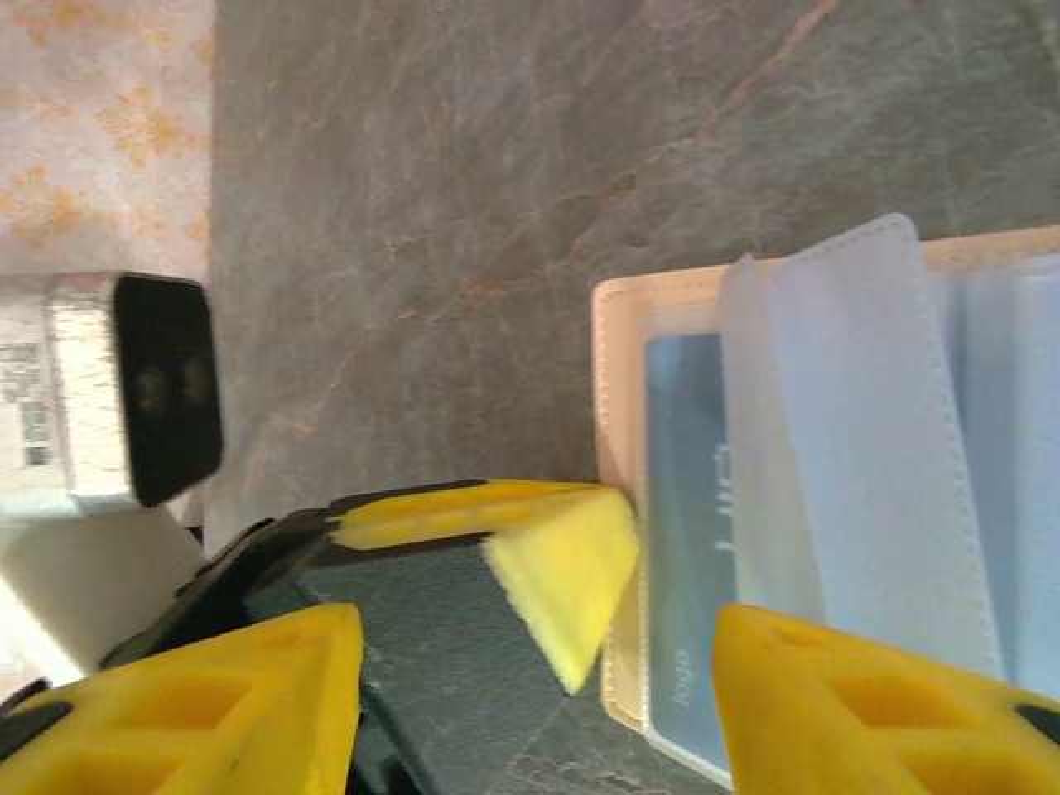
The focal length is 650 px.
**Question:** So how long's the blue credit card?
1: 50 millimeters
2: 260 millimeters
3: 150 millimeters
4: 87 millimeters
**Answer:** 4

